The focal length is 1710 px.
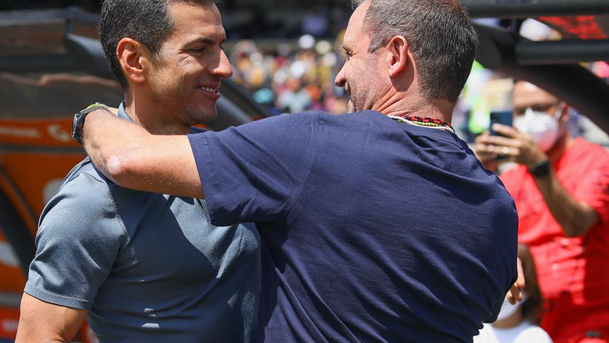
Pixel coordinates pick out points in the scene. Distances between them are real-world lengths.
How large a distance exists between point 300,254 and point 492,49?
1.87 meters

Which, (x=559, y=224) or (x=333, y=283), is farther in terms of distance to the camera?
(x=559, y=224)

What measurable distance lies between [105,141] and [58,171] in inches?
219

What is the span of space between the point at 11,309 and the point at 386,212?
22.5 ft

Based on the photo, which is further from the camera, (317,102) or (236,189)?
(317,102)

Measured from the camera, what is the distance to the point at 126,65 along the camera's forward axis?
13.2 ft

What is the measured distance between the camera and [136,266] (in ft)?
12.3

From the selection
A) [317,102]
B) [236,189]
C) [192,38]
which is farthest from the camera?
[317,102]

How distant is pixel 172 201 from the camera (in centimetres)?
387

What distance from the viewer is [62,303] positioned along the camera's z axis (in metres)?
3.57

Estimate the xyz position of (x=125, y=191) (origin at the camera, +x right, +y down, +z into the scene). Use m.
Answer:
(-0.39, 0.04, 3.73)

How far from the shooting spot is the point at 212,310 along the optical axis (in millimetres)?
3880

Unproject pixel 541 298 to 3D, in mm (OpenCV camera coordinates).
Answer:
(1019, 543, 7392)

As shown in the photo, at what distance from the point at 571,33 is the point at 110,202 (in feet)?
6.27

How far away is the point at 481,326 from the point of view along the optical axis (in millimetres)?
3830

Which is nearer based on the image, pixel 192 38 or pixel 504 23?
pixel 192 38

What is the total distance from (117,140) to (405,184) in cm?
61

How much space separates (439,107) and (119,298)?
32.4 inches

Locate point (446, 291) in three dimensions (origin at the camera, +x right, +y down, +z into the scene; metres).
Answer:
(0.29, 0.24, 3.52)

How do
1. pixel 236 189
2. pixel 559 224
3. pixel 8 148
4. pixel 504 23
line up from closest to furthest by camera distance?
pixel 236 189
pixel 504 23
pixel 559 224
pixel 8 148

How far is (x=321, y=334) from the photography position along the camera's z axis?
11.4ft

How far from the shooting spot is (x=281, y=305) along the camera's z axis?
3.58 metres

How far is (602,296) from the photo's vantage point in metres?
7.72
